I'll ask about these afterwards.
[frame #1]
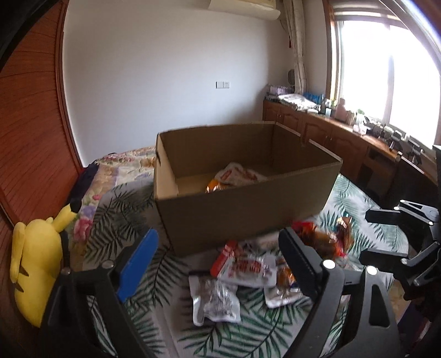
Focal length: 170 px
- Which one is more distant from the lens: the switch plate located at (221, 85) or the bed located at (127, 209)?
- The switch plate, by depth.
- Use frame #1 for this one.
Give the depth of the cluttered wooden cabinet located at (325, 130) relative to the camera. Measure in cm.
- Estimated at 129.3 centimeters.
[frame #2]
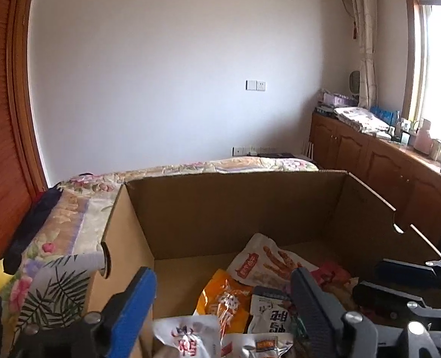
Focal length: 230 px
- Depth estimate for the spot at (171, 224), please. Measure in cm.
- 29.2 centimeters.
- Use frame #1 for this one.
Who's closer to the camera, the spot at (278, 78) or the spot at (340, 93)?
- That would be the spot at (340, 93).
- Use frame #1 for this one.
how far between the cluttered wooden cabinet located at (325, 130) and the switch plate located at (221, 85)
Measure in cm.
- About 133.3 centimeters.
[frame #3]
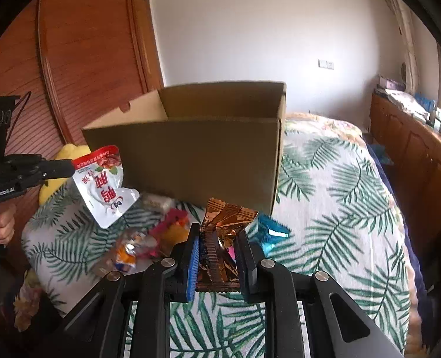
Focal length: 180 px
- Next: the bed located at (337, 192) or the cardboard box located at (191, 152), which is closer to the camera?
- The closer one is the cardboard box.
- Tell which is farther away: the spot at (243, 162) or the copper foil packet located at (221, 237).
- The spot at (243, 162) is further.
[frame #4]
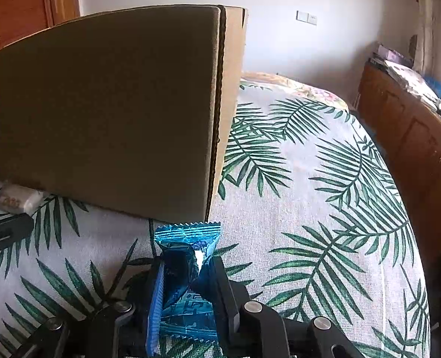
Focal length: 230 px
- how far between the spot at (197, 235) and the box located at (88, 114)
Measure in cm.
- My estimate is 7.9 centimeters.
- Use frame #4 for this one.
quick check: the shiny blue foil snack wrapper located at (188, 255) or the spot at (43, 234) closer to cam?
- It's the shiny blue foil snack wrapper located at (188, 255).
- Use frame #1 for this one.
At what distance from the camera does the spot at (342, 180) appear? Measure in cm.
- Depth: 41.8 centimeters.
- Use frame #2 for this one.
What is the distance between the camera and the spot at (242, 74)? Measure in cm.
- 183.3 centimeters or so.
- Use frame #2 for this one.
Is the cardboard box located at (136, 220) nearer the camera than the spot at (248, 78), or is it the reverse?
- The cardboard box located at (136, 220) is the nearer one.
